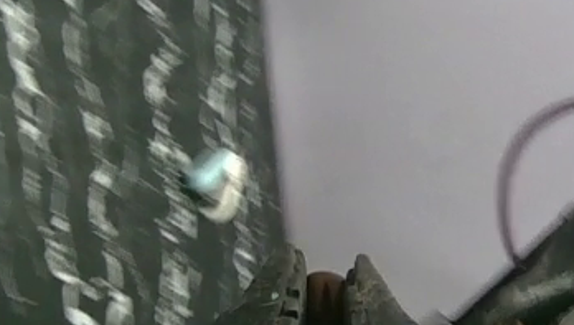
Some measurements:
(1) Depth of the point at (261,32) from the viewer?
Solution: 0.827 m
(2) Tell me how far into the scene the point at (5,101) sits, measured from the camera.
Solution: 0.461 m
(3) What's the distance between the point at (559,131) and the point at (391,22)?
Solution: 0.223 m
